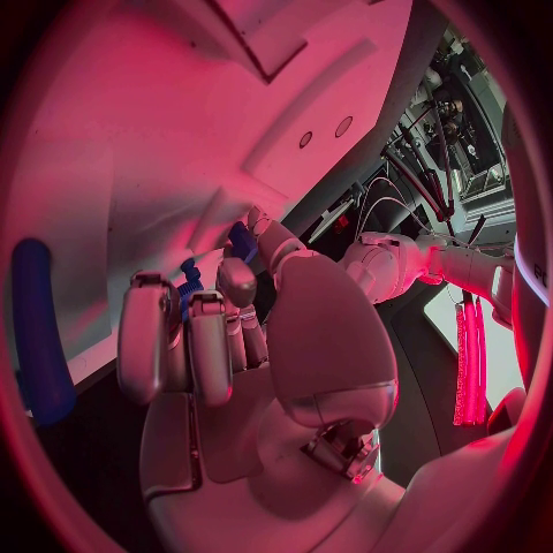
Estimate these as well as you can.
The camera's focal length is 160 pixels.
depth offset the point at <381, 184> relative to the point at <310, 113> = 98.5 cm
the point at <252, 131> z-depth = 7.0 cm
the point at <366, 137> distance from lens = 19.1 cm
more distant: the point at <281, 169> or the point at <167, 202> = the point at <281, 169>
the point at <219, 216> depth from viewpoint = 10.0 cm
